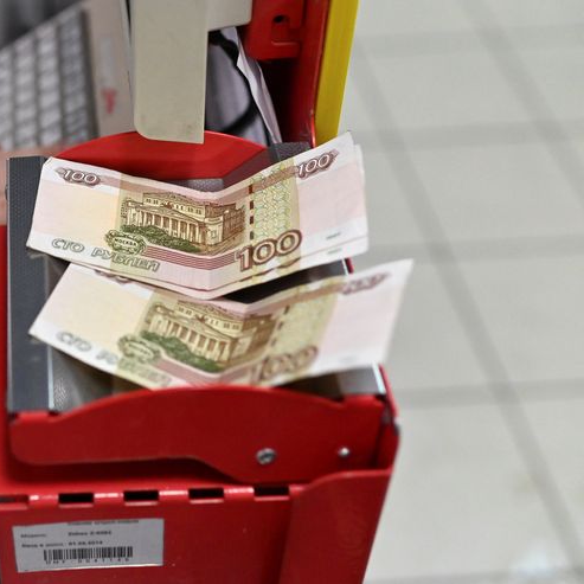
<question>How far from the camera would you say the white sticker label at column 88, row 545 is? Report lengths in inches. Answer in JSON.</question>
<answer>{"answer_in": 23.4}</answer>
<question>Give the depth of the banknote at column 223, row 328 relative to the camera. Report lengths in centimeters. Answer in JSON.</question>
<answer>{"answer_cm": 59.4}</answer>
